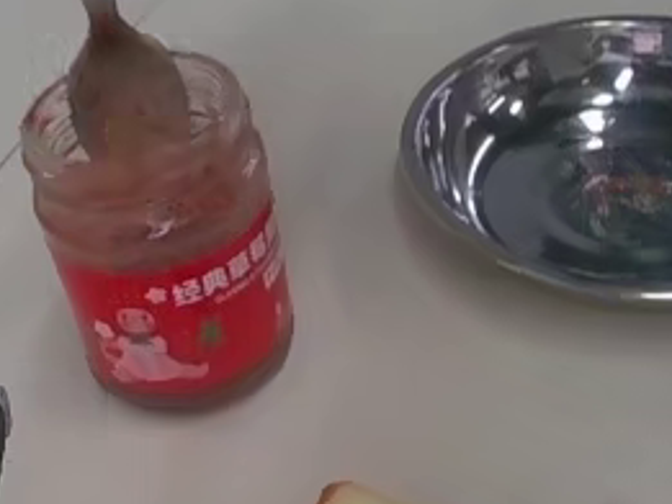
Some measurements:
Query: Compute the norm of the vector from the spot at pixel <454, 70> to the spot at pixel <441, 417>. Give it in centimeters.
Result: About 12.8 cm.
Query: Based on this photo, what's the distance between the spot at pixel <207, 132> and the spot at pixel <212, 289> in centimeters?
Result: About 3.6 cm.
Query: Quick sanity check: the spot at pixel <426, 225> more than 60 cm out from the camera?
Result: No.
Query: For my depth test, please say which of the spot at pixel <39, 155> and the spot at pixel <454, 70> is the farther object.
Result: The spot at pixel <454, 70>.
